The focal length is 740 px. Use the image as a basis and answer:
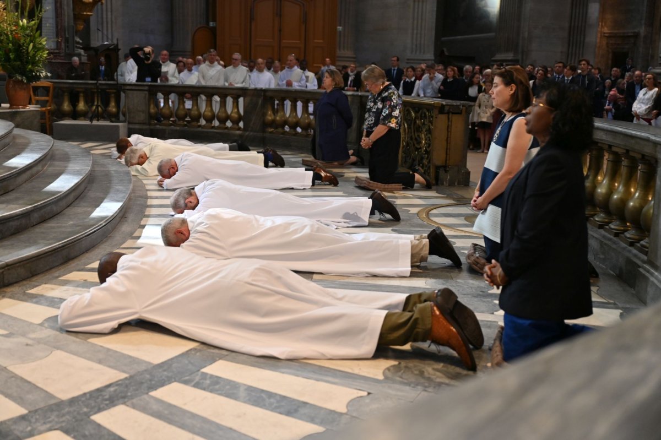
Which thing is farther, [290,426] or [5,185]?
[5,185]

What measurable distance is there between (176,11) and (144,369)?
816 inches

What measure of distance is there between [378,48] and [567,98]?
20923 mm

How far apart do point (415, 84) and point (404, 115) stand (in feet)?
21.7

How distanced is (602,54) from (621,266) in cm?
1952

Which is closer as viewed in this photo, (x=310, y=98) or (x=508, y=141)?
(x=508, y=141)

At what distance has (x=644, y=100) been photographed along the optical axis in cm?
1388

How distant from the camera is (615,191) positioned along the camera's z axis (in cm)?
606

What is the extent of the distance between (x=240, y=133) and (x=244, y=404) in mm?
12068

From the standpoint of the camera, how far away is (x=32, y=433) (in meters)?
3.19

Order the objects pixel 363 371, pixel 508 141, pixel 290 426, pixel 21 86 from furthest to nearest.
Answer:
pixel 21 86 → pixel 508 141 → pixel 363 371 → pixel 290 426

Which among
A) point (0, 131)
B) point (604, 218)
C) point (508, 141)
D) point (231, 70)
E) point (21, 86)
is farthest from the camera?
point (231, 70)

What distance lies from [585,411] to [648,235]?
5731 mm

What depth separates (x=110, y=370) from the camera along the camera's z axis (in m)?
3.92

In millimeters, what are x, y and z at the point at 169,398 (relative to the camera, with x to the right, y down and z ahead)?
(-776, 865, 3576)

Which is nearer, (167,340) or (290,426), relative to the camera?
(290,426)

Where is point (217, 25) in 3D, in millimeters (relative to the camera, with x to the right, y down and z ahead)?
(-3575, -6189, 23484)

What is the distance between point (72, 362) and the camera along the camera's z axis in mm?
4000

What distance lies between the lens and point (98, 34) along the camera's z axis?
20562 mm

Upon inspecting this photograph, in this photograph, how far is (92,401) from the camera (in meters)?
3.52

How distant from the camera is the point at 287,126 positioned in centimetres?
1580

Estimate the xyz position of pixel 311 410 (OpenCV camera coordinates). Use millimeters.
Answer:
(-88, 883, 3430)

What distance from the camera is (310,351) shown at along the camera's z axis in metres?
4.09
